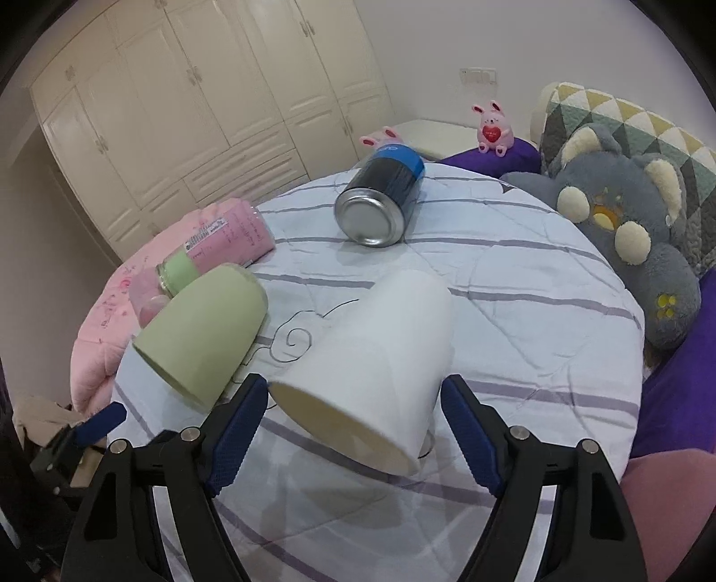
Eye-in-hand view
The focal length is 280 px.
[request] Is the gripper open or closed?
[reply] Open
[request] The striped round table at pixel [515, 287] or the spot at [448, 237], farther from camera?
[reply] The spot at [448, 237]
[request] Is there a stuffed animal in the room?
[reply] Yes, a grey one
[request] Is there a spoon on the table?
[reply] No, there is no spoon on the table.
